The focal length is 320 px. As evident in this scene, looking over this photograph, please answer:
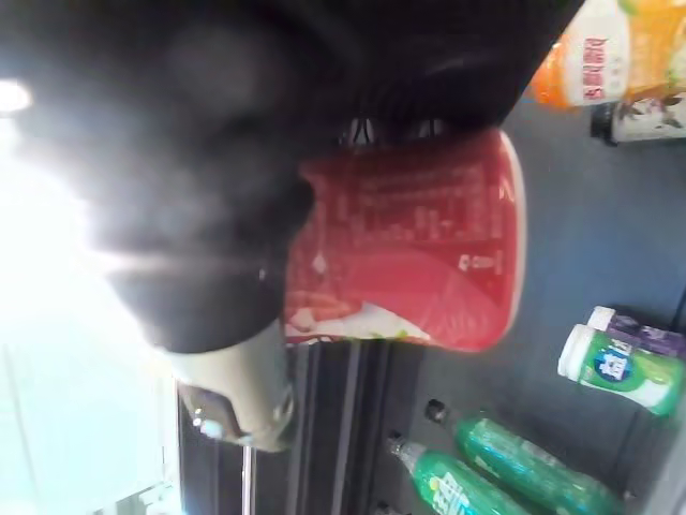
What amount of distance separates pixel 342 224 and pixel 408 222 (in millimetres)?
18

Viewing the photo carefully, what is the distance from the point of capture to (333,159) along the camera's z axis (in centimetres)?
8.9

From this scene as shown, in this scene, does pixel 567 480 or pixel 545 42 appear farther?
pixel 567 480

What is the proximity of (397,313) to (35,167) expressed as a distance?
0.247ft

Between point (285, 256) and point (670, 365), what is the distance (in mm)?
351

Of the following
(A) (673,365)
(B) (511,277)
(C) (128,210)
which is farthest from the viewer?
(A) (673,365)

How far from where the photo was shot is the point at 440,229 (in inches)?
3.34

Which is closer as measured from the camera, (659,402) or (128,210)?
(128,210)

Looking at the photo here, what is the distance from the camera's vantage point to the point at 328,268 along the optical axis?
8.6 cm

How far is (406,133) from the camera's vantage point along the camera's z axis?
0.290 feet

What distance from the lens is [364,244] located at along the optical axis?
8.8 cm

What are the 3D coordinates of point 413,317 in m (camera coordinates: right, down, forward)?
(0.021, 0.012, 0.085)

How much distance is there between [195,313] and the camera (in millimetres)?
61

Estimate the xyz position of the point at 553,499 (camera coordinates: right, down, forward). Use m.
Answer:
(0.208, 0.218, 0.304)

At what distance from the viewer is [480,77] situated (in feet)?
0.212

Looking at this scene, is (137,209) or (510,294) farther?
(510,294)

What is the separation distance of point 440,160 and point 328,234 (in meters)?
0.035

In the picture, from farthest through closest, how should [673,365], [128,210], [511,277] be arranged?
[673,365], [511,277], [128,210]

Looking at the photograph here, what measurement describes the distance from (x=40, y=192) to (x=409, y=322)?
94 millimetres

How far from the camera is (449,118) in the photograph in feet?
0.270

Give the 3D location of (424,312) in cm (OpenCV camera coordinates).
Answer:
(2.4, 1.1, 8.4)

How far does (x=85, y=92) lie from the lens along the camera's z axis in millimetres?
40
